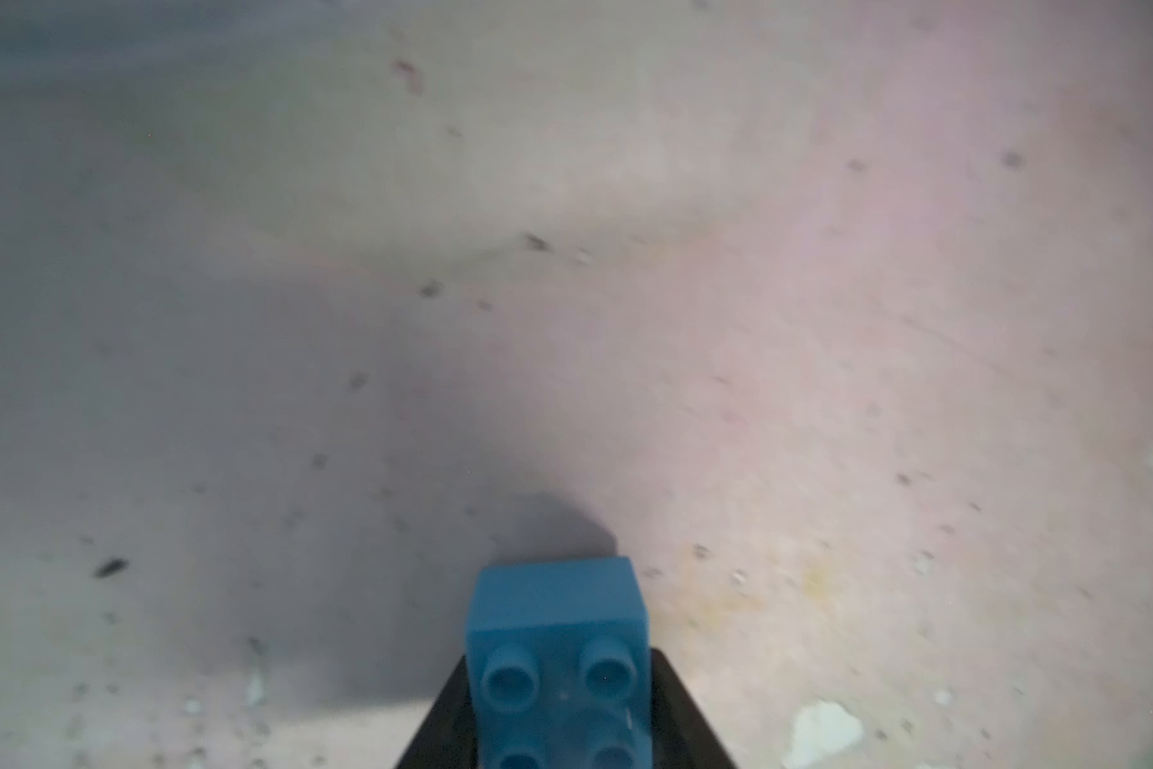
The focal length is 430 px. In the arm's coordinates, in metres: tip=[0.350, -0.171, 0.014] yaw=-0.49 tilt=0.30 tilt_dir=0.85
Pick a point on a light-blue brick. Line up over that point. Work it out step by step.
Light-blue brick: at (560, 631)
Going straight down, the gripper lands at: (562, 655)
Offset right in the image: about -0.002 m
Offset up in the image: about 0.019 m
Image right, in the arm's axes = (cos(yaw), sin(yaw)) = (cos(-0.49), sin(-0.49)) = (0.882, -0.471)
Image up, in the arm's axes = (-sin(yaw), cos(yaw)) = (0.471, 0.882)
Move = offset right * image right + offset up * image up = -0.002 * (0.882, -0.471) + 0.019 * (0.471, 0.882) = (0.007, 0.018) m
New position = tip + move = (0.350, -0.171) + (0.007, 0.018) = (0.357, -0.153) m
Length of the move = sqrt(0.007^2 + 0.018^2) = 0.019 m
Lined up already (within 0.02 m)? 0.019 < 0.02, so yes
